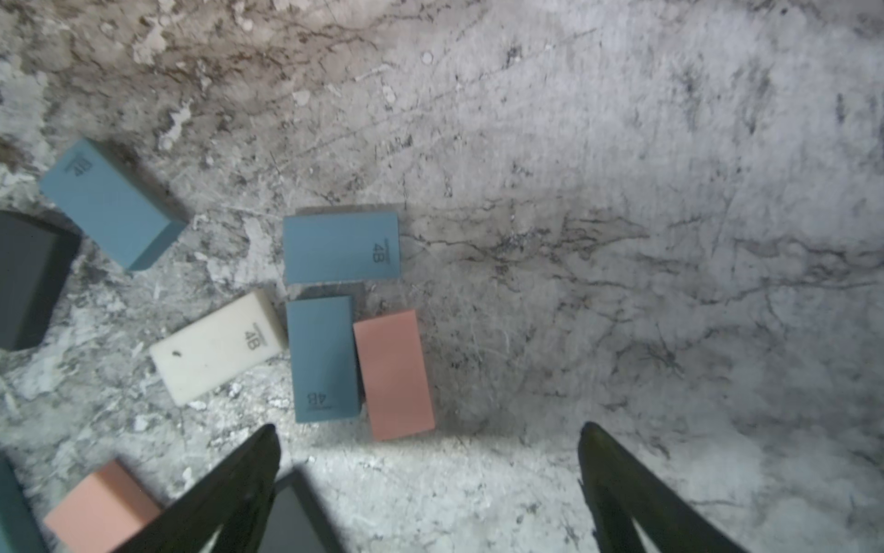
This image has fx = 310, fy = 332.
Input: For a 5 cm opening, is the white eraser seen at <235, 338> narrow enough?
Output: yes
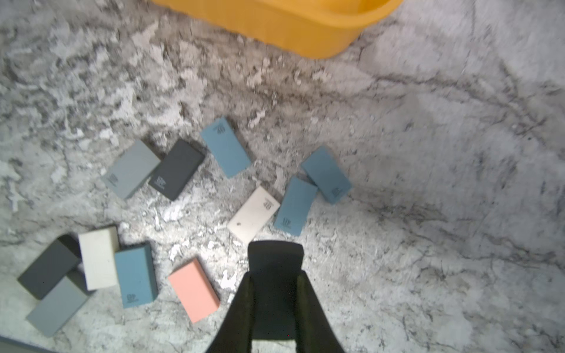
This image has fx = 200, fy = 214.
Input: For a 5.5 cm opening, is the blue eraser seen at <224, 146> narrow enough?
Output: yes
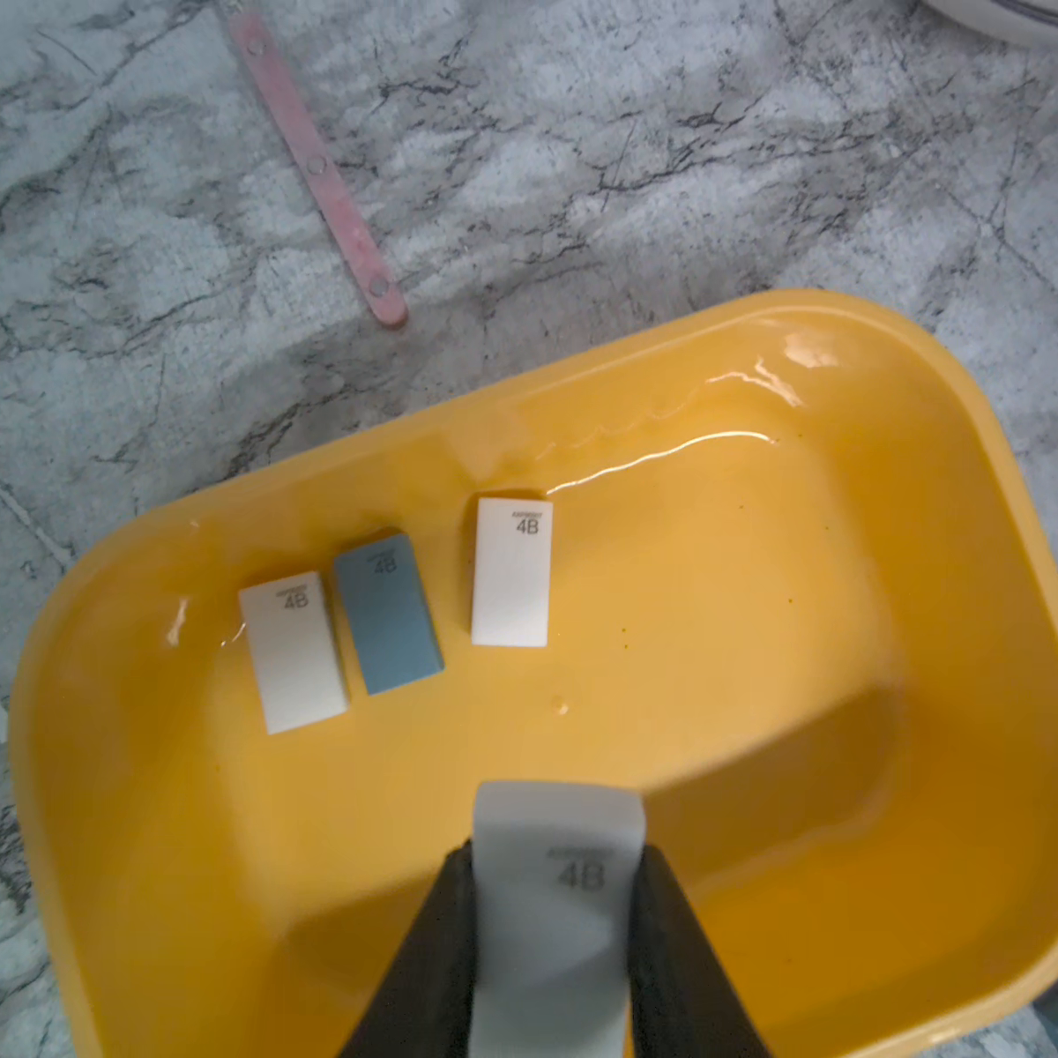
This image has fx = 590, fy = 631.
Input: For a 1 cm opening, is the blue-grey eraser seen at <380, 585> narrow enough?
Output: no
